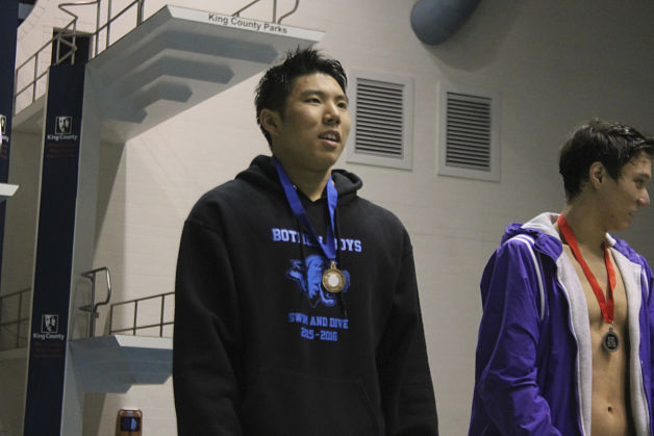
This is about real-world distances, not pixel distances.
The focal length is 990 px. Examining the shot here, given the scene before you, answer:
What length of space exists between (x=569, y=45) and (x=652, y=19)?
121 centimetres

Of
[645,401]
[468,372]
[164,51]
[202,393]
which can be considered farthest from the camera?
[468,372]

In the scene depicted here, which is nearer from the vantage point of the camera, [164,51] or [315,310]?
[315,310]

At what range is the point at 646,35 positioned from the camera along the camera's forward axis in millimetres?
11461

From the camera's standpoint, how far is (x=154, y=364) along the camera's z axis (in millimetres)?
7730

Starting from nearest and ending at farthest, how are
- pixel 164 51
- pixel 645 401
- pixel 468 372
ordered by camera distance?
pixel 645 401, pixel 164 51, pixel 468 372

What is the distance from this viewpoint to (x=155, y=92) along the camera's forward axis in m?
8.02

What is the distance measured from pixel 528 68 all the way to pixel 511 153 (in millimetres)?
1010

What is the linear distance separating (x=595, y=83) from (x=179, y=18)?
5883 mm

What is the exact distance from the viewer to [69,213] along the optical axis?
7633 millimetres

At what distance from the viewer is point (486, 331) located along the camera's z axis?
383cm

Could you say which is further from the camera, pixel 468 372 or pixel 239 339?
pixel 468 372

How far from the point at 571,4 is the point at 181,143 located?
481cm

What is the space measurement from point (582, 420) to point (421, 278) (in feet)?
20.9

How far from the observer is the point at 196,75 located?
25.6 ft

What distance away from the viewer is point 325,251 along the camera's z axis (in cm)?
281

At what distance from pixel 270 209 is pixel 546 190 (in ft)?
27.2

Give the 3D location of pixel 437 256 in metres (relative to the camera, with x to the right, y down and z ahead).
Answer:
(1.12, 0.39, 10.08)

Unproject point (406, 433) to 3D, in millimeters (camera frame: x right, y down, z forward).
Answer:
(226, 610, 2816)

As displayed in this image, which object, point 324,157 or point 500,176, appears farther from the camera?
point 500,176

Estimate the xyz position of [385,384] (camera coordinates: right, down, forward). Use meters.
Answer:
(0.17, 0.48, 2.89)

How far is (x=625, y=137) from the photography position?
4.03 m

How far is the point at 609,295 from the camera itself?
3885 mm
